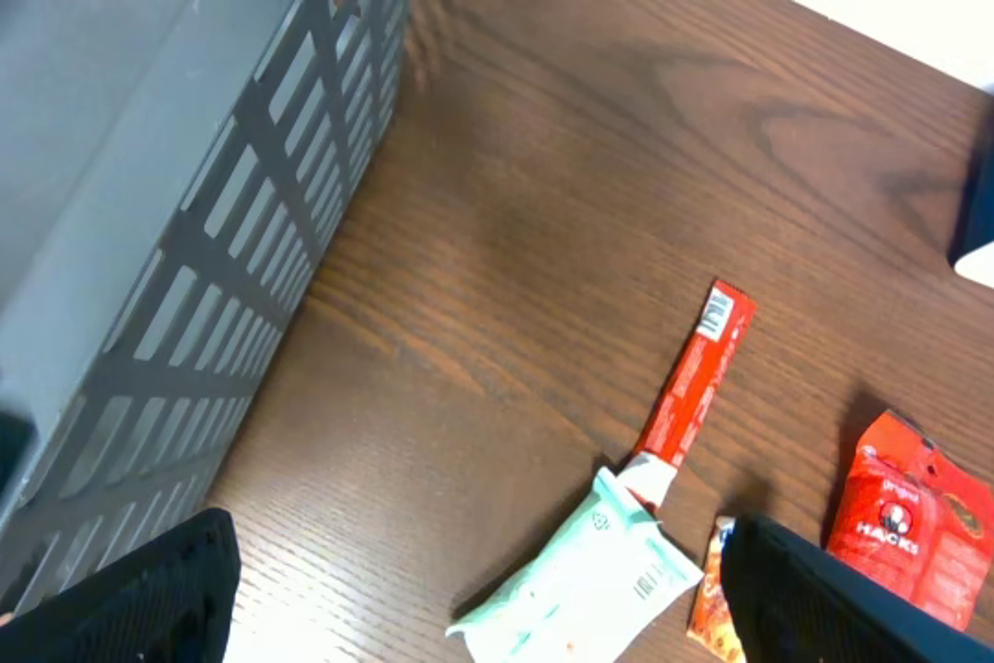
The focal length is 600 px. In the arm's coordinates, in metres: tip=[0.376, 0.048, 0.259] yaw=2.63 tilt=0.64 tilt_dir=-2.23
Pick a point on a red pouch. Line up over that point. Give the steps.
Red pouch: pixel (919, 514)
Going straight down, the gripper lands at: (423, 465)
Gap right in the picture ≈ 0.281 m
Gap up in the picture ≈ -0.025 m
Picture right, in the arm's axes = (cos(yaw), sin(yaw)) = (cos(2.63), sin(2.63)) = (-0.872, 0.490)
Picture up, in the arm's axes = (-sin(yaw), cos(yaw)) = (-0.490, -0.872)
Move = gap right × picture right + gap up × picture up = 0.281 × (-0.872, 0.490) + (-0.025) × (-0.490, -0.872) = (-0.233, 0.159) m
Goal = tip + move = (0.376, 0.048) + (-0.233, 0.159) = (0.143, 0.207) m
Distance to move = √((-0.233)² + 0.159²) = 0.282 m
Lined up to begin with (within 0.02 m)? 0.282 ≥ 0.02, so no
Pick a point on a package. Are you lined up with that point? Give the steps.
Package: pixel (711, 625)
Going straight down, the gripper lands at: (423, 465)
Gap right in the picture ≈ 0.167 m
Gap up in the picture ≈ -0.089 m
Picture right, in the arm's axes = (cos(yaw), sin(yaw)) = (cos(2.63), sin(2.63)) = (-0.872, 0.490)
Picture up, in the arm's axes = (-sin(yaw), cos(yaw)) = (-0.490, -0.872)
Move = gap right × picture right + gap up × picture up = 0.167 × (-0.872, 0.490) + (-0.089) × (-0.490, -0.872) = (-0.102, 0.159) m
Goal = tip + move = (0.376, 0.048) + (-0.102, 0.159) = (0.274, 0.207) m
Distance to move = √((-0.102)² + 0.159²) = 0.189 m
Lined up (within 0.02 m)? 0.189 ≥ 0.02, so no
